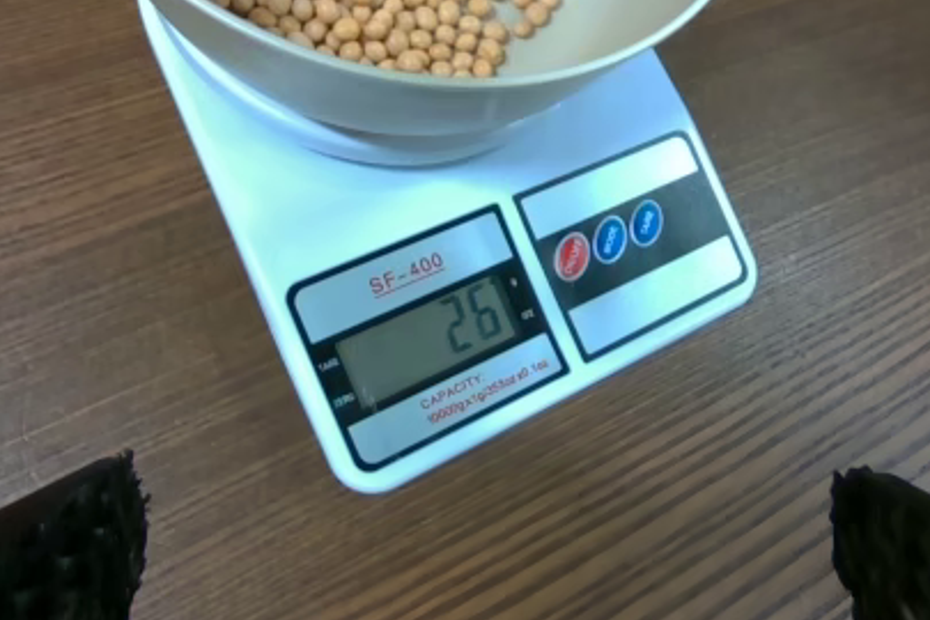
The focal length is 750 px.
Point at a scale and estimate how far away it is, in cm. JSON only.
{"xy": [476, 269], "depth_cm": 22.2}
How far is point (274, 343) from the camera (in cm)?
22.0
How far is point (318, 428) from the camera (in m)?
0.201
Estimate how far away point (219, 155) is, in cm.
21.0
